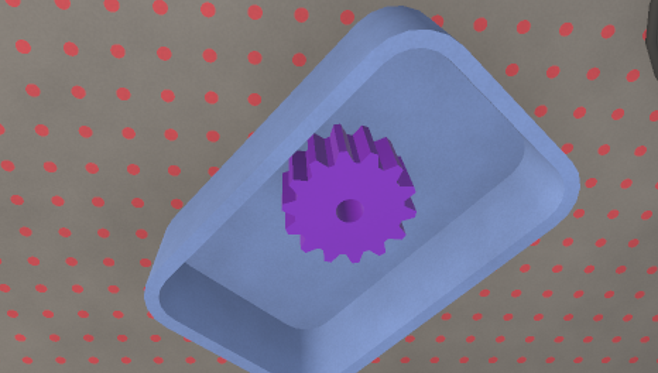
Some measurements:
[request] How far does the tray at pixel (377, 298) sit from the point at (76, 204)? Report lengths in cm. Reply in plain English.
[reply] My estimate is 11.5 cm.
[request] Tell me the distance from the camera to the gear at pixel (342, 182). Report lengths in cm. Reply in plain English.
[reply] 14.3 cm from the camera.
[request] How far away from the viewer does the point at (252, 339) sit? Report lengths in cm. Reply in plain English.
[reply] Around 17.9 cm.
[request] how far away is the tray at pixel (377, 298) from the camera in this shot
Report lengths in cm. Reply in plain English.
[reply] The depth is 18.6 cm.
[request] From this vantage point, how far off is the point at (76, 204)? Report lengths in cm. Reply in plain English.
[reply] Estimated at 16.5 cm.
